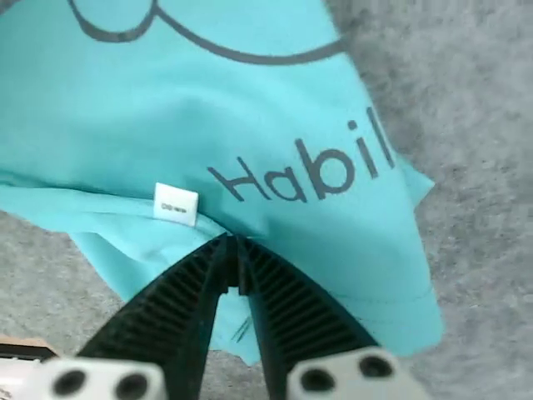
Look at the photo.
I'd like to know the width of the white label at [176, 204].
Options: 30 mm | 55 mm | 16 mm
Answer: 16 mm
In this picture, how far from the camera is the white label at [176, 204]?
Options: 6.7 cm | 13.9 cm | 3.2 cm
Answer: 13.9 cm
